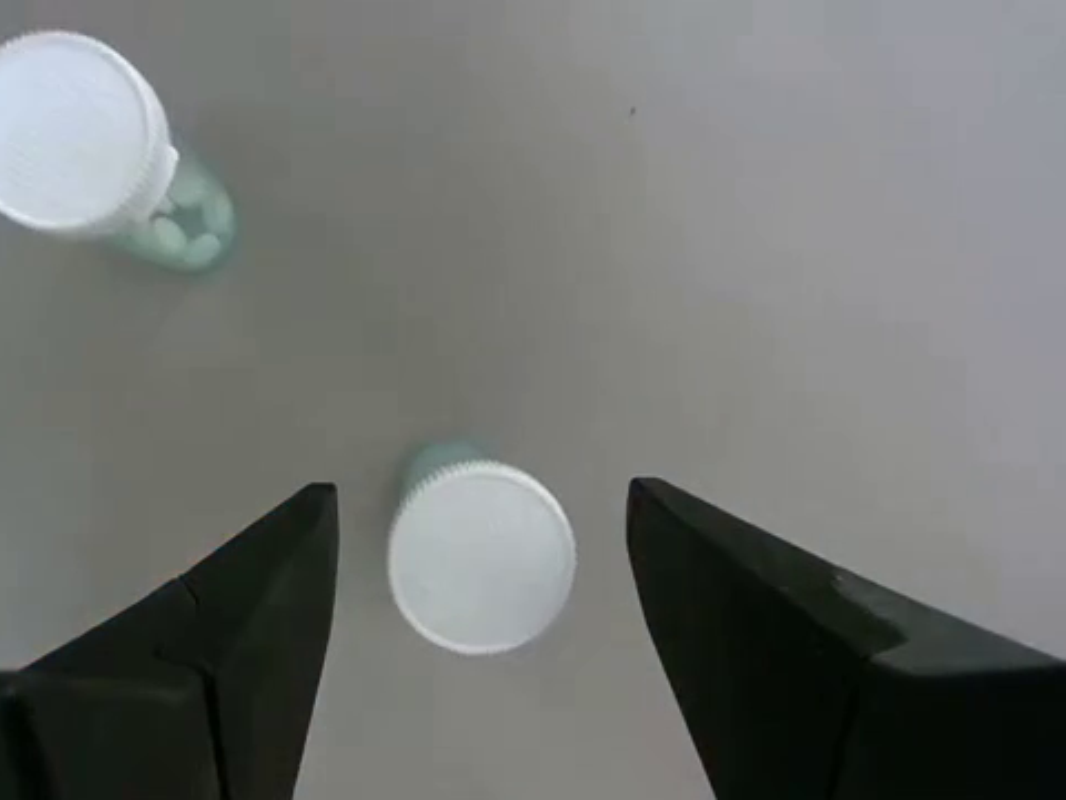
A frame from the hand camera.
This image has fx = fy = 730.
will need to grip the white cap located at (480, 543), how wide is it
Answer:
It measures about 0.024 meters.
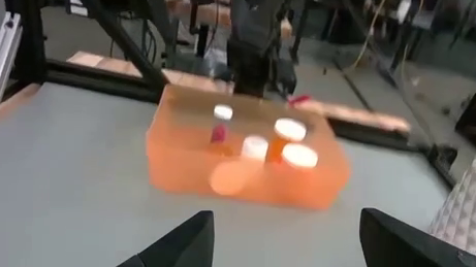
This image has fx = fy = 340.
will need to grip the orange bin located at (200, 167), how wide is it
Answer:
It measures about 0.244 meters.
